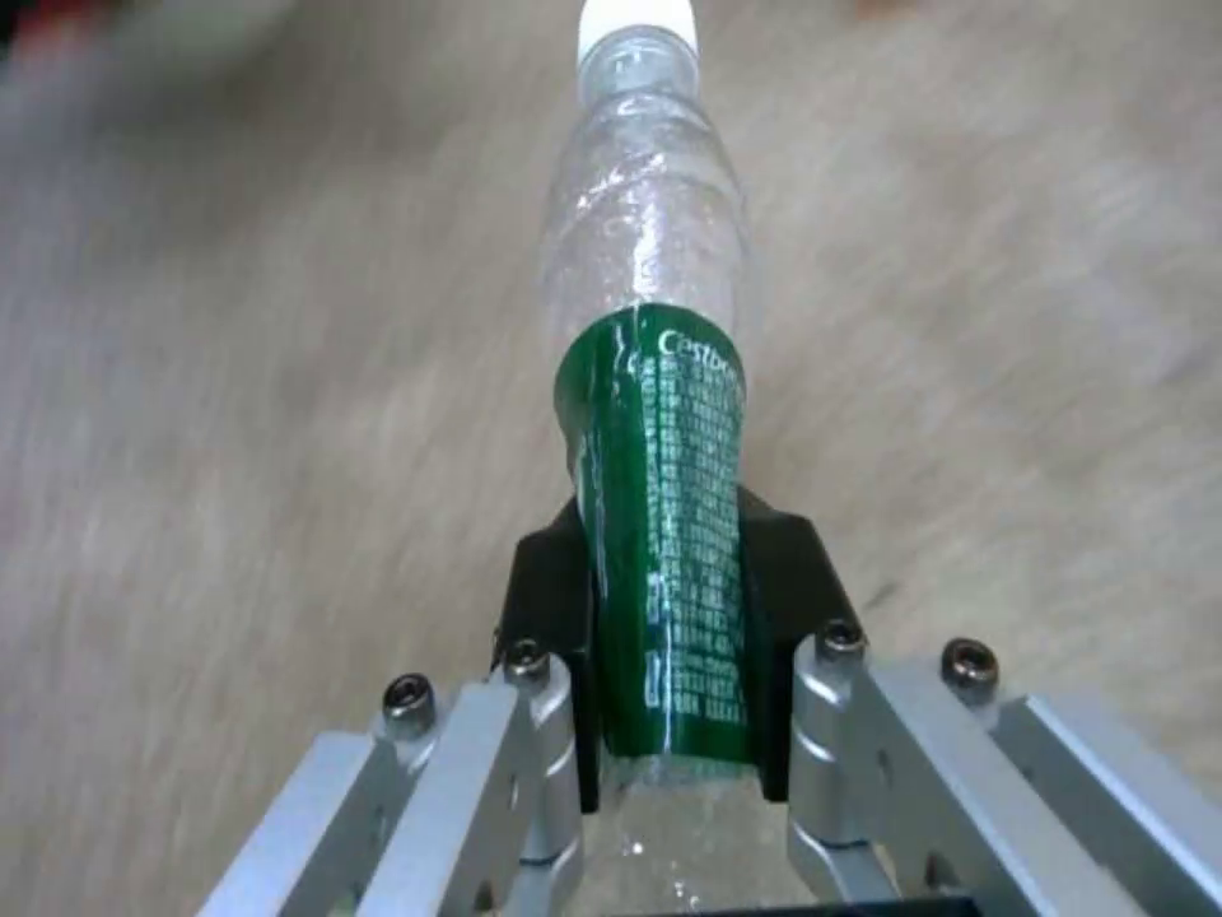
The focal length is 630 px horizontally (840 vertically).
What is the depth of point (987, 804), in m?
0.06
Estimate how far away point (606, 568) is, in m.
0.11
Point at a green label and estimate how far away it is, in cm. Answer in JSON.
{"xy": [651, 392], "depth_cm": 11.2}
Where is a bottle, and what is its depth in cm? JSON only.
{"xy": [642, 278], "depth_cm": 12.1}
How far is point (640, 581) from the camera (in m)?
0.10
